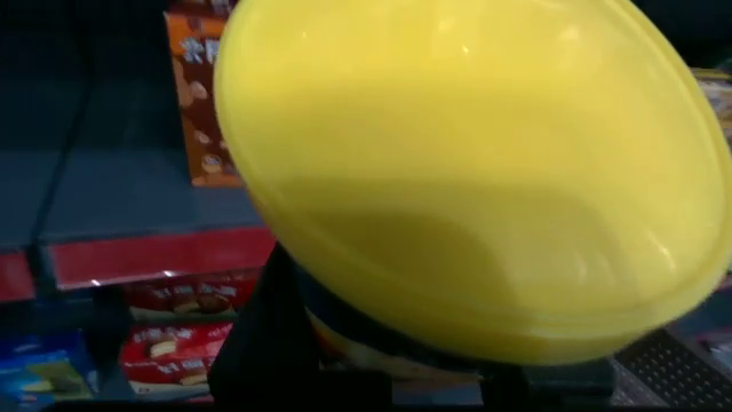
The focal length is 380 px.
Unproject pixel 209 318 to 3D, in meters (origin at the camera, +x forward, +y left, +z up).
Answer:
(0.670, 0.275, -0.200)

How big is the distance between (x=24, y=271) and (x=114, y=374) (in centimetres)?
39.2

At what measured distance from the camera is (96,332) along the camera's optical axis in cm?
60.4

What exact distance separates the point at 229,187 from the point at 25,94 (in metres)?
0.28

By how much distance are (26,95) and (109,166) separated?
16.7 cm

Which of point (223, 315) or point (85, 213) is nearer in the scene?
point (85, 213)

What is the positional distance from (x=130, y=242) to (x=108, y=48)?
1.017 ft

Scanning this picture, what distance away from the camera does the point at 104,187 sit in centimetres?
35.9

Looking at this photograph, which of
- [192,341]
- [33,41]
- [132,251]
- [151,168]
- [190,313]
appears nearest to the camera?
[132,251]

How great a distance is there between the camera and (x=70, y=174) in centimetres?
36.5

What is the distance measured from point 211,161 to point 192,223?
61 millimetres

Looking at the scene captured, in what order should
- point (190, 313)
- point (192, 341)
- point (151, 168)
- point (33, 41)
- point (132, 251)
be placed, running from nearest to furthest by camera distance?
point (132, 251) → point (151, 168) → point (33, 41) → point (192, 341) → point (190, 313)

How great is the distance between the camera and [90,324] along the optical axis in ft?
1.95

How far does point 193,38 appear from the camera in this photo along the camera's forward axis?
0.28 meters

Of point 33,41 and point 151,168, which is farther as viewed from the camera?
point 33,41

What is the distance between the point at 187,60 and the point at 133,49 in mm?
277

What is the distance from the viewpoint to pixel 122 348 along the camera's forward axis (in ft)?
1.79

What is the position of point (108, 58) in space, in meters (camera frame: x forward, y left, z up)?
(0.484, 0.331, 0.190)

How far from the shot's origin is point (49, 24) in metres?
0.45

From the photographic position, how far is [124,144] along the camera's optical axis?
0.41 meters

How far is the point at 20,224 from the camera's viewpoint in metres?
0.32

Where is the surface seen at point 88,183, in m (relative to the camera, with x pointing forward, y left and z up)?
(0.360, 0.264, 0.022)

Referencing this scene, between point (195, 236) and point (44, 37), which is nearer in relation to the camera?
point (195, 236)
